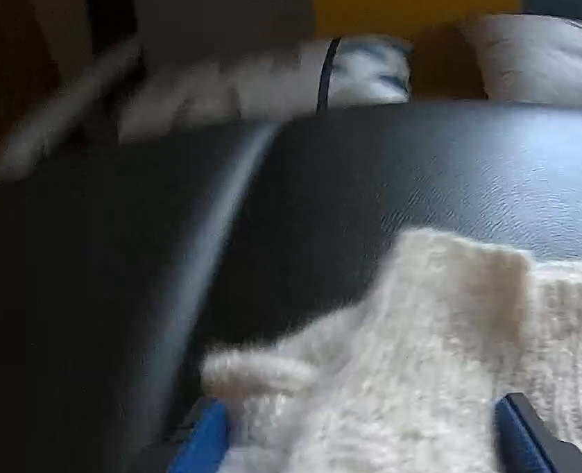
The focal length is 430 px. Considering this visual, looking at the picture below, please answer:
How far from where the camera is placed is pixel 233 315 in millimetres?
184

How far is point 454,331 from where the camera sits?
0.392 feet

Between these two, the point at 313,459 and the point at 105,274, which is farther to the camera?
the point at 105,274

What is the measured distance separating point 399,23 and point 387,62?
160 mm

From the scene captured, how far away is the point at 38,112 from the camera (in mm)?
612

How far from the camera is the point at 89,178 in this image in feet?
1.031

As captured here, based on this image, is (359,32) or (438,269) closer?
(438,269)

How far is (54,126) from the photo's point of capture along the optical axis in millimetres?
604

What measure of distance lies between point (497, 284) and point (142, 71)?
90.5cm

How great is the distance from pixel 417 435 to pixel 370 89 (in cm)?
50.1

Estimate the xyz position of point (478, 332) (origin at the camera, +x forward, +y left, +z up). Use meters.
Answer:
(0.118, -0.056, -0.029)

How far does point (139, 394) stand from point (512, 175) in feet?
0.696

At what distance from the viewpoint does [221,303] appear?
191mm

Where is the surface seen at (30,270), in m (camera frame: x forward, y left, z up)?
(0.252, 0.178, -0.018)

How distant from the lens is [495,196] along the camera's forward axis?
19.7 centimetres

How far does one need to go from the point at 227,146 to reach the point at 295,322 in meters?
0.157

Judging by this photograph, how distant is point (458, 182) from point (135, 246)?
181 mm

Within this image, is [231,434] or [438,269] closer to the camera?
[231,434]

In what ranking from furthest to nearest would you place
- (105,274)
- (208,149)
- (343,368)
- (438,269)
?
1. (208,149)
2. (105,274)
3. (438,269)
4. (343,368)

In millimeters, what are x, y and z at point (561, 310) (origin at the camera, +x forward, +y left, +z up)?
(114, -85, -22)

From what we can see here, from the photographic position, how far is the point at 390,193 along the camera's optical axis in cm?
21.5

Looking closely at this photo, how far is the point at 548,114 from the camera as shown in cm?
23.9

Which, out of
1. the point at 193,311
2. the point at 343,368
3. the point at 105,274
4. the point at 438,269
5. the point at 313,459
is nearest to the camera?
the point at 313,459
